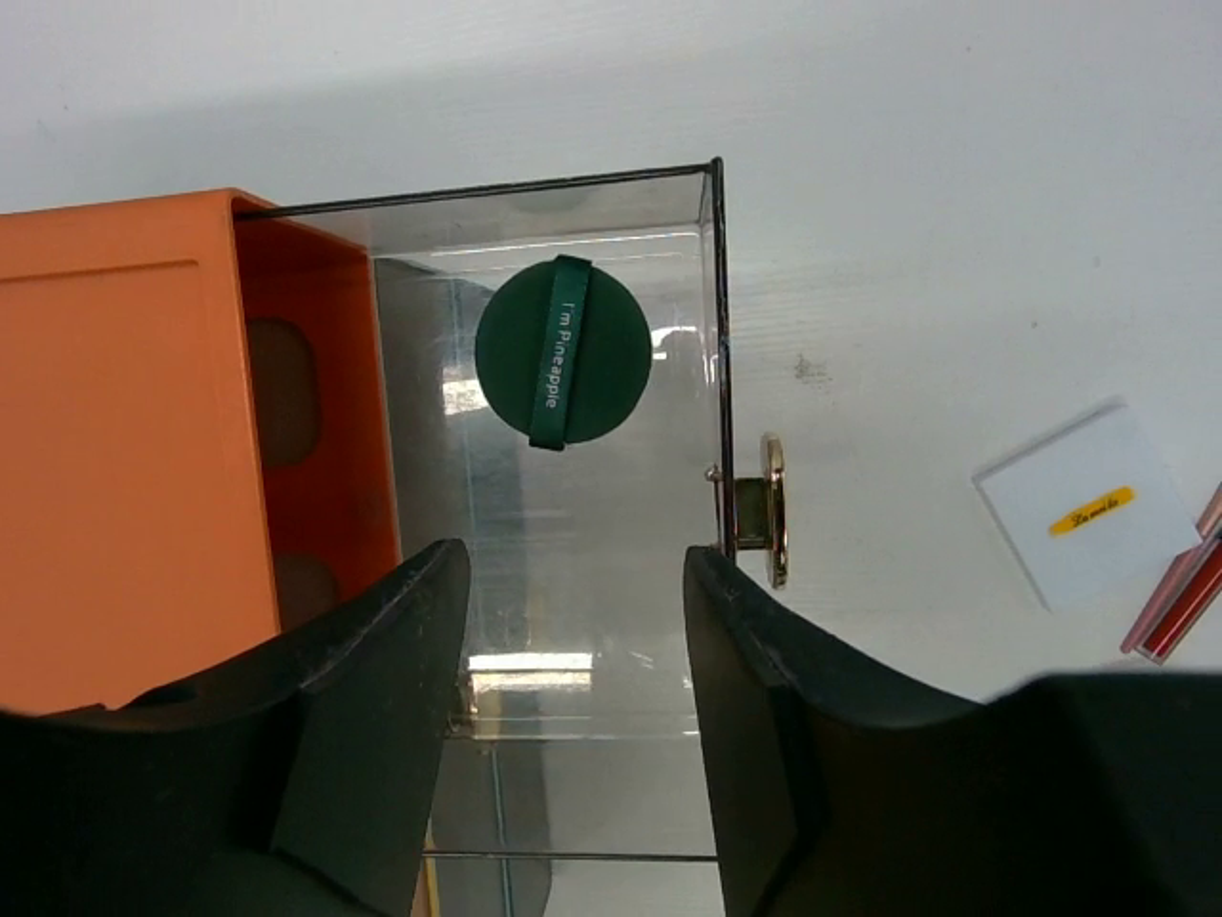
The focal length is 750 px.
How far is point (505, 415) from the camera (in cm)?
22.0
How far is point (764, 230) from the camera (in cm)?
36.8
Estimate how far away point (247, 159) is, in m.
0.40
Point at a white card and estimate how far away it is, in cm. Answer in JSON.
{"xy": [1089, 511], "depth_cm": 35.3}
